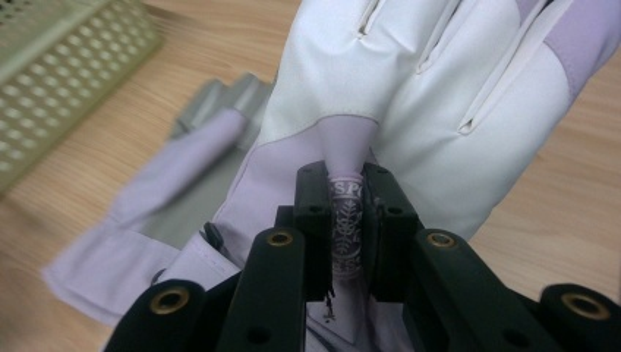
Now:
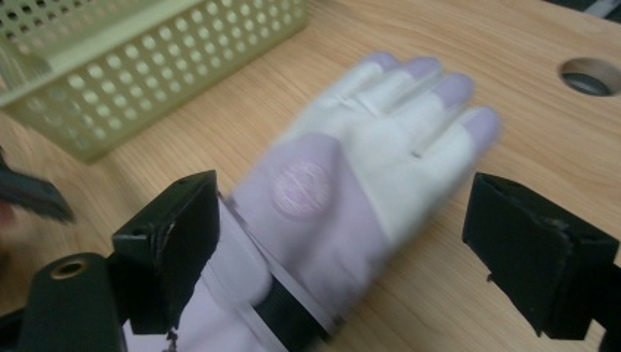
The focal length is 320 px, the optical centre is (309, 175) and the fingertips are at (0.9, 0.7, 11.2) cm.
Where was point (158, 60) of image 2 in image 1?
[28, 102]
